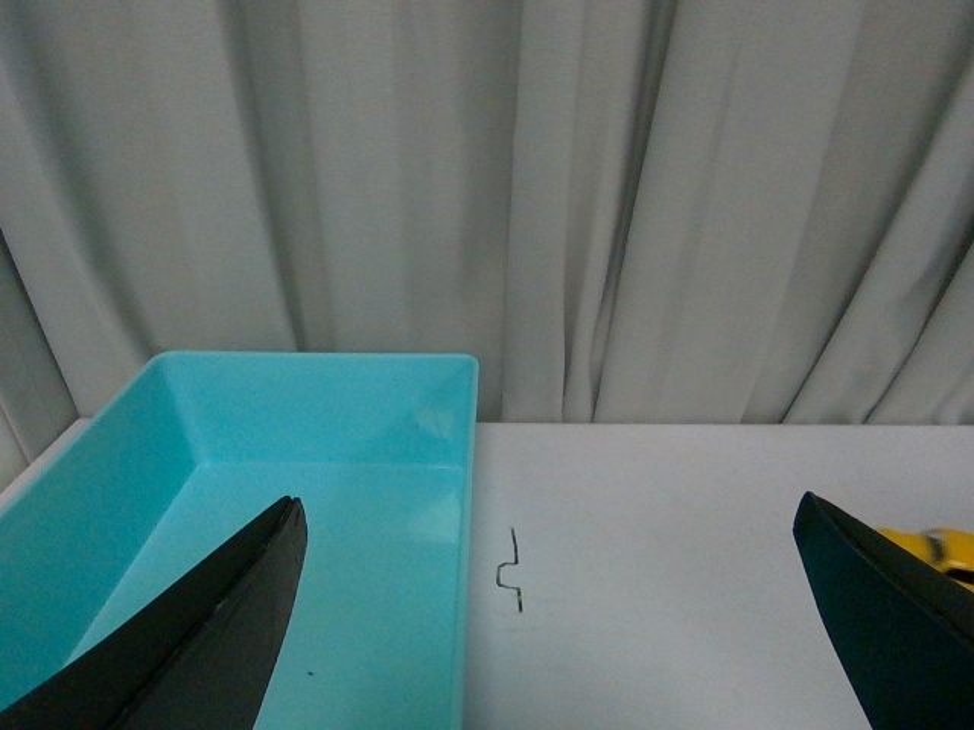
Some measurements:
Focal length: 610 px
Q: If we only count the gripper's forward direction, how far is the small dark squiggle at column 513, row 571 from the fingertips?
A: 0.215 meters.
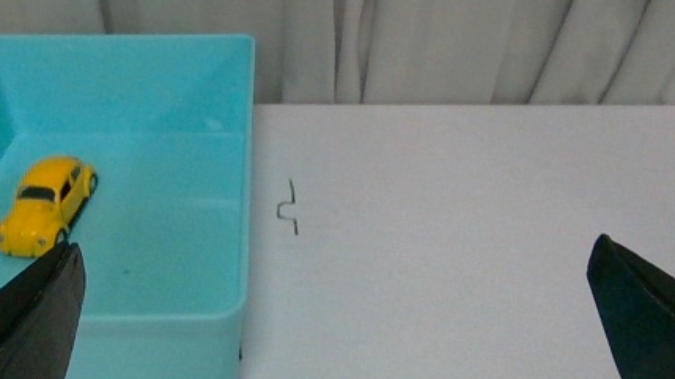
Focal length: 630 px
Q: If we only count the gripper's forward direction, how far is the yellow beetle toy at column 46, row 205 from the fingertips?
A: 0.275 meters.
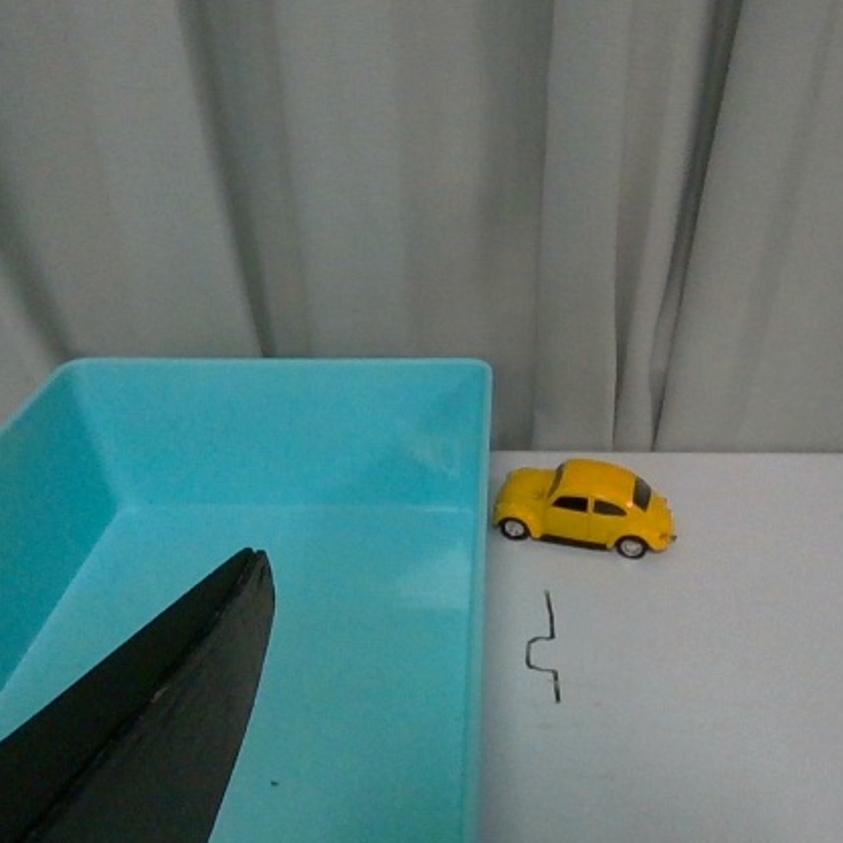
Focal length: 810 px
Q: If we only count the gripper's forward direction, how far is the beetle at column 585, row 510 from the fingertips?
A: 0.283 meters.
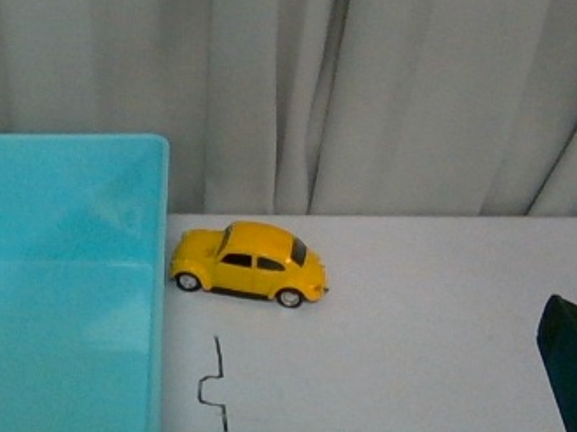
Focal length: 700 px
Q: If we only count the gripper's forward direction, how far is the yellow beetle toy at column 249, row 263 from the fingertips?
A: 0.284 meters.
